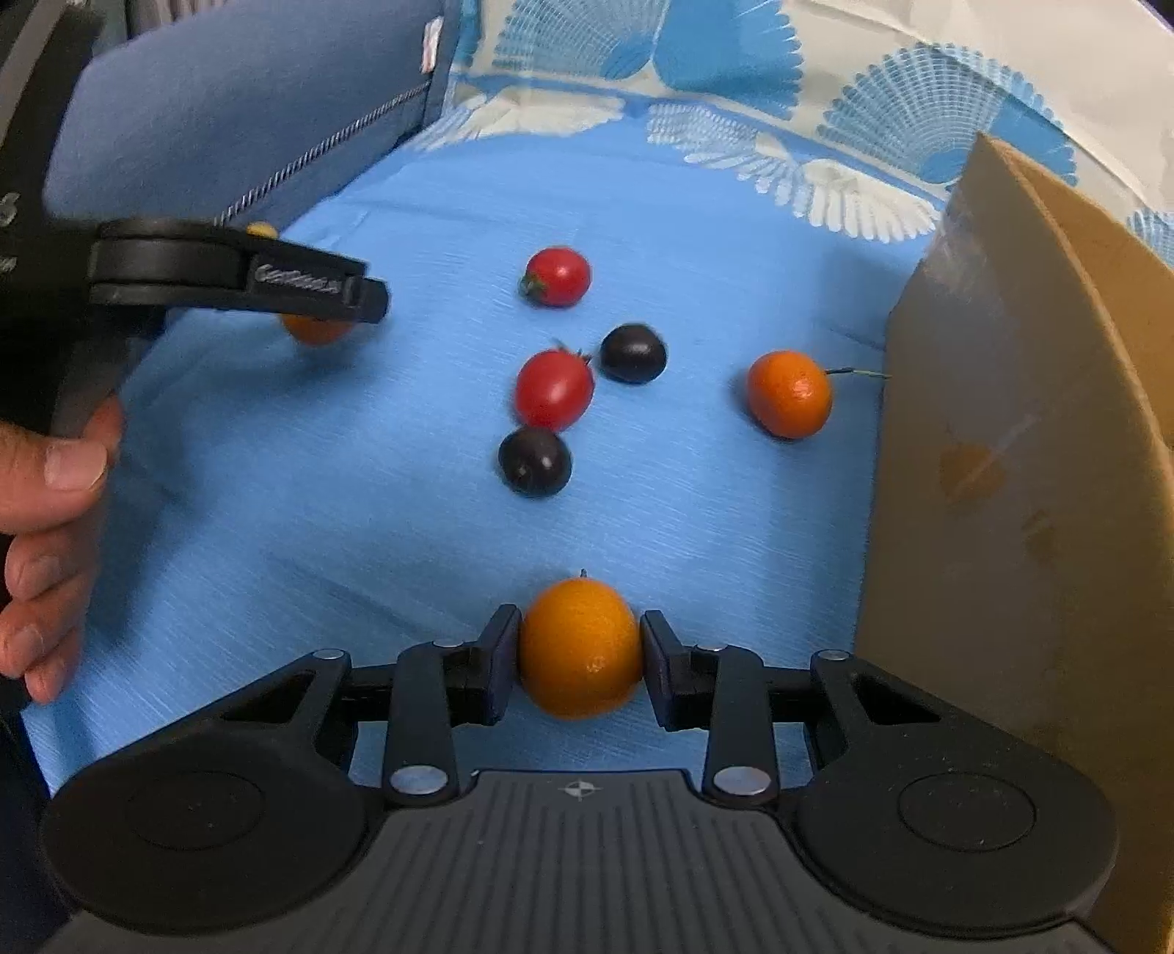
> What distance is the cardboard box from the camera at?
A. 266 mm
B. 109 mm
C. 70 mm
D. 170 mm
B. 109 mm
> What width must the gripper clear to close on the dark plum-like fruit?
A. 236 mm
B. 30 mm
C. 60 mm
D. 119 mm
B. 30 mm
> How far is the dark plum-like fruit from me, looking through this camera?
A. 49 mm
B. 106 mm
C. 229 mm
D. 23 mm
C. 229 mm
